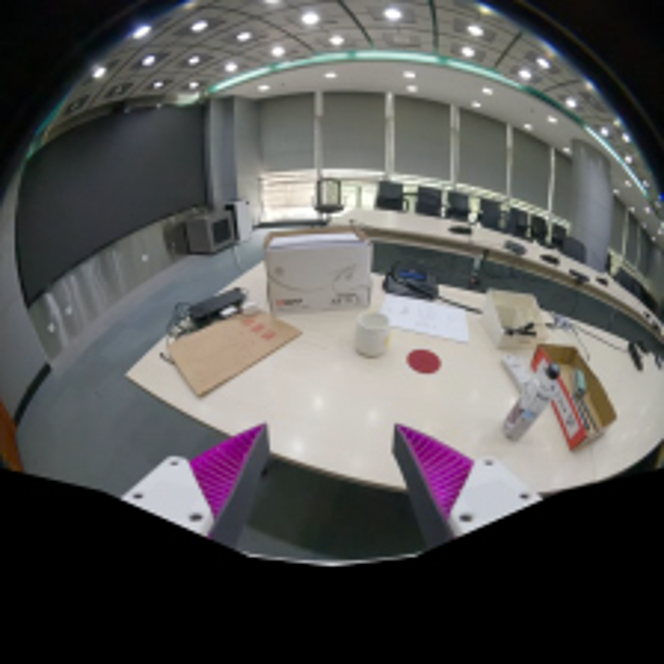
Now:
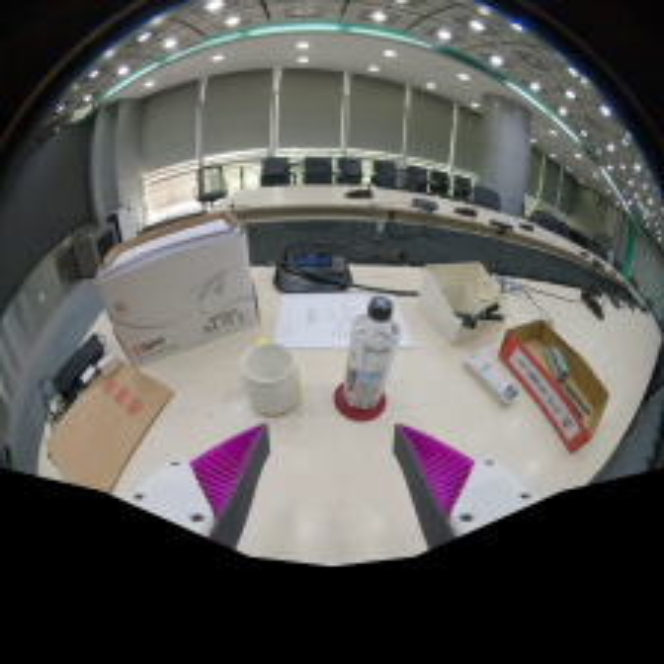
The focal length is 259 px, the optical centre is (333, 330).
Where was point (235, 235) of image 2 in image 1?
[365, 245]
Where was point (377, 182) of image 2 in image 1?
[483, 220]
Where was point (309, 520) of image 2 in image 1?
[372, 414]
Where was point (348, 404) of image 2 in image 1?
[415, 361]
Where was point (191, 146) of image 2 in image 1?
[310, 157]
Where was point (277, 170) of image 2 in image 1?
[392, 194]
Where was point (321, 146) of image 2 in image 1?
[433, 177]
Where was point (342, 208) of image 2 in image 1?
[444, 241]
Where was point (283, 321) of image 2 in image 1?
[384, 309]
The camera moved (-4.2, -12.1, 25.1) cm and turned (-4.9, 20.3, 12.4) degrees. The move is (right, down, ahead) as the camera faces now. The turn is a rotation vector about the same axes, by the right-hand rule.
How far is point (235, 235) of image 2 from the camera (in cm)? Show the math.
Same point in image 1: (365, 245)
Lens distortion: too large to triangulate
Depth ≈ 41.8 cm
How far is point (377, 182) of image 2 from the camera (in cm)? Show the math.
Same point in image 1: (483, 220)
Lens distortion: too large to triangulate
Depth ≈ 422.4 cm
